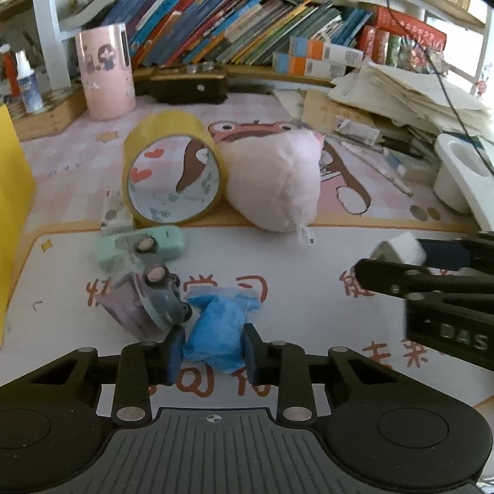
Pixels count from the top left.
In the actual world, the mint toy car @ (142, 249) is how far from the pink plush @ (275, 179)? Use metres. Straight line: 0.101 m.
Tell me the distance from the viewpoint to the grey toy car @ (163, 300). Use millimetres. About 151 mm from the camera.
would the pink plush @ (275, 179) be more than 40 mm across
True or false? True
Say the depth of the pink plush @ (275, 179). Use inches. Approximately 7.4 in.
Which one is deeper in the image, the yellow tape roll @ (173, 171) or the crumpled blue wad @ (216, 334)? I'd go with the yellow tape roll.
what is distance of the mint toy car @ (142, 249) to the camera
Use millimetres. It's 171 mm away.
